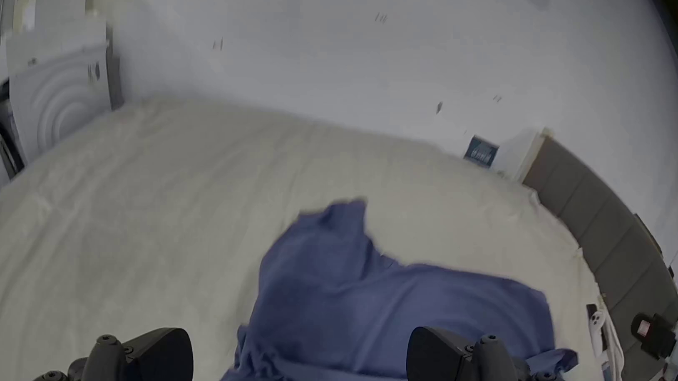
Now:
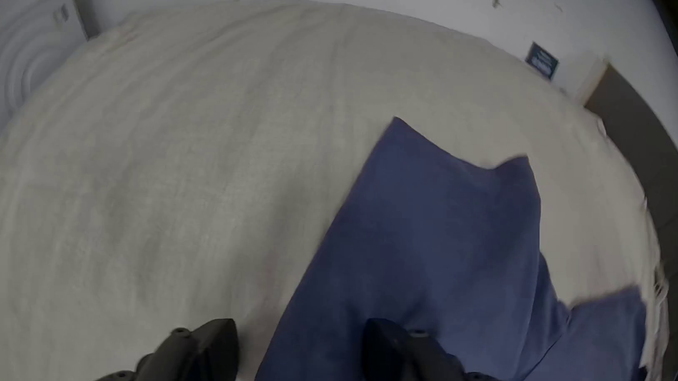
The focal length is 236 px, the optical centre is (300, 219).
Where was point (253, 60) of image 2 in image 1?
[246, 186]
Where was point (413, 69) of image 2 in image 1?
[340, 193]
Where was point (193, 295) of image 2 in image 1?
[216, 296]
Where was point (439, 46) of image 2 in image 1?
[372, 167]
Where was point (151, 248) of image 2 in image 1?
[196, 277]
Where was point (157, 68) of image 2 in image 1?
[187, 173]
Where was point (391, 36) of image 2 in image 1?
[336, 163]
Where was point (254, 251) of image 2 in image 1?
[243, 283]
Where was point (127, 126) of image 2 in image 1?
[175, 214]
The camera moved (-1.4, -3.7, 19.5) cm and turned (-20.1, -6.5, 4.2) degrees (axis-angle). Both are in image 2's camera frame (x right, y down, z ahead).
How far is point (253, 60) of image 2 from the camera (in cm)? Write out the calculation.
Match in image 1: (246, 186)
Lens distortion: too large to triangulate
Depth by eye ≈ 22.1 cm
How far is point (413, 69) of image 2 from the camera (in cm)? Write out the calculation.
Match in image 1: (340, 193)
Lens distortion: too large to triangulate
Depth by eye ≈ 23.0 cm
